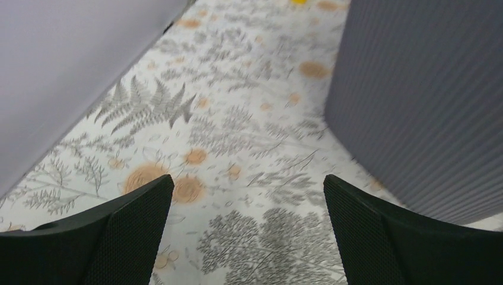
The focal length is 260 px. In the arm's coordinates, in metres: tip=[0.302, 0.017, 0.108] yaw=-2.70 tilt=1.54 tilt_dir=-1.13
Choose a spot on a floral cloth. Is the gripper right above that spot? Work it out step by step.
Floral cloth: pixel (208, 118)
Spot straight below the gripper: (246, 234)
Offset right in the picture: about -0.049 m
Offset up in the picture: about 0.136 m
Picture right, in the arm's axes = (cos(yaw), sin(yaw)) = (cos(-2.70), sin(-2.70)) = (-0.904, -0.427)
Picture up, in the arm's axes = (-sin(yaw), cos(yaw)) = (0.427, -0.904)
Move = offset right * picture right + offset up * picture up = -0.049 * (-0.904, -0.427) + 0.136 * (0.427, -0.904) = (0.102, -0.102) m
Target = tip + move = (0.302, 0.017) + (0.102, -0.102) = (0.404, -0.085) m
Length of the move = sqrt(0.102^2 + (-0.102)^2) = 0.144 m
Lined up (within 0.02 m)? 0.144 >= 0.02, so no
